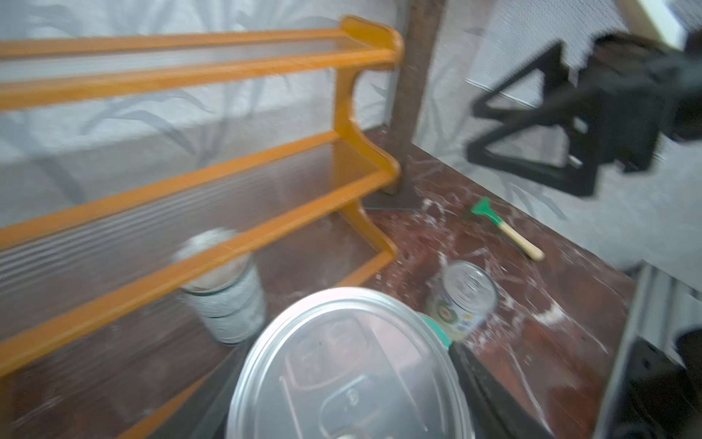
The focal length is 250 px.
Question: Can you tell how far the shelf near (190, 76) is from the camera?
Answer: ~172 mm

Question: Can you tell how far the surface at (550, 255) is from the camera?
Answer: ~499 mm

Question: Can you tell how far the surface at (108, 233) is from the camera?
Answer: ~243 mm

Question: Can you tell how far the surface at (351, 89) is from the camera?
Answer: ~359 mm

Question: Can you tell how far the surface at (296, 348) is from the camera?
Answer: ~89 mm

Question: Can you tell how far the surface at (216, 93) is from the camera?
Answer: ~507 mm

